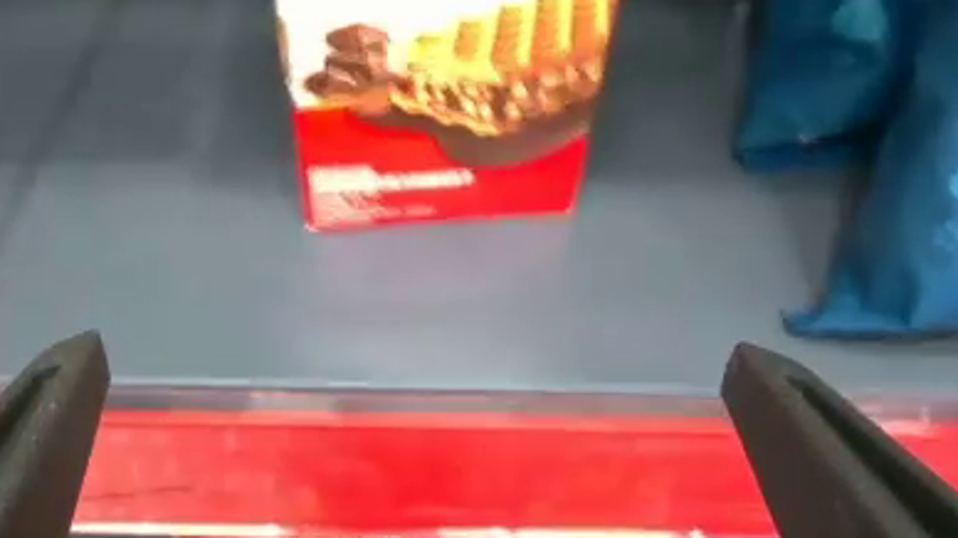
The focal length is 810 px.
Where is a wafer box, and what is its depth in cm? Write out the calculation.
Position in the image: (443, 67)
Edges: (287, 87), (603, 87)
Size in pixels = 603 - 287 = 316 px
Actual size ≈ 10.2 cm
Depth = focal length * actual size / size in pixels = 810 * 10.2 / 316 = 26.1 cm
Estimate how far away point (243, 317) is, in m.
0.264
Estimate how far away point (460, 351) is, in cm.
25.3
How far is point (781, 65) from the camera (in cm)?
32.0
